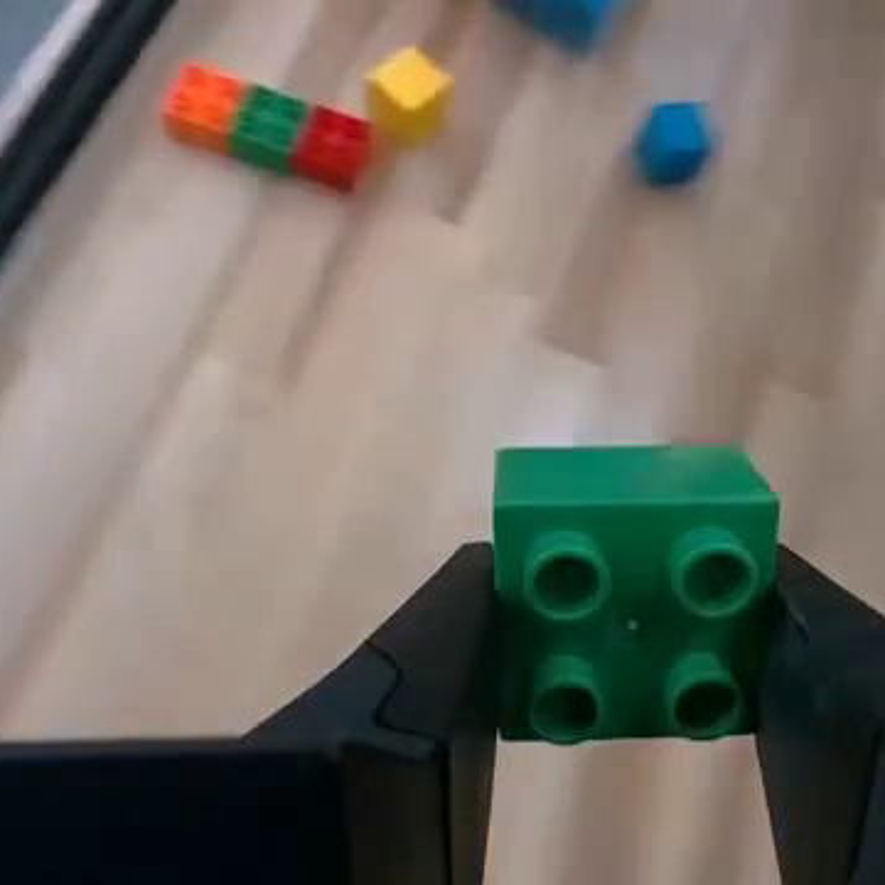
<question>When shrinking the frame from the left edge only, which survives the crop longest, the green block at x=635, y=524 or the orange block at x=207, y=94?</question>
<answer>the green block</answer>
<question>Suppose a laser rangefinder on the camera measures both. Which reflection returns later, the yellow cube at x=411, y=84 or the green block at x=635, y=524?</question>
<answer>the yellow cube</answer>
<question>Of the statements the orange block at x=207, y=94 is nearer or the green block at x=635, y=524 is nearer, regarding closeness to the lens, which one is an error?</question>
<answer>the orange block is nearer</answer>
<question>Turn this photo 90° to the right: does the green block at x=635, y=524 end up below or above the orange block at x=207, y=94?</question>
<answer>below</answer>
